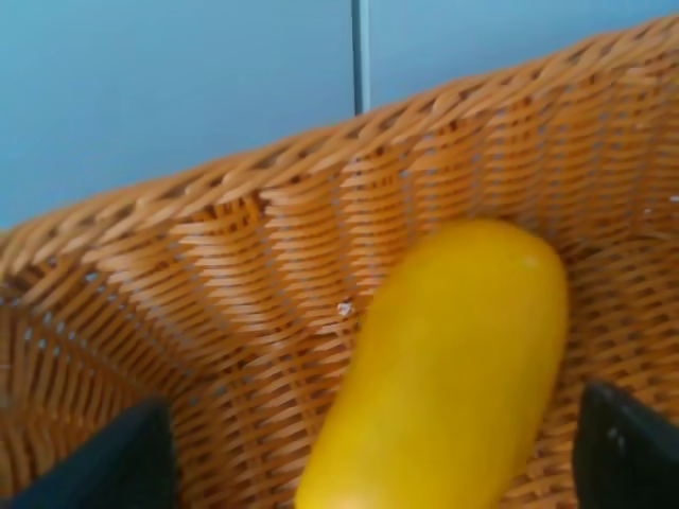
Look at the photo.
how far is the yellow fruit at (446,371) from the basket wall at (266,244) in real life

0.069 metres.

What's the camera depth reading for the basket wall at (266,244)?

0.207 metres.

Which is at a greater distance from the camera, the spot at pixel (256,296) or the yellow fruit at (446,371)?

The spot at pixel (256,296).

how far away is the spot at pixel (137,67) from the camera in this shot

0.267 metres.

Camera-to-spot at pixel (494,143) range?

0.204 metres.

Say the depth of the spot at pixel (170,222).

0.188 metres.

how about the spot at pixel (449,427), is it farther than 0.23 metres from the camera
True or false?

False.

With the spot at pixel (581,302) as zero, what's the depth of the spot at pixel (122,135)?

0.045 metres.

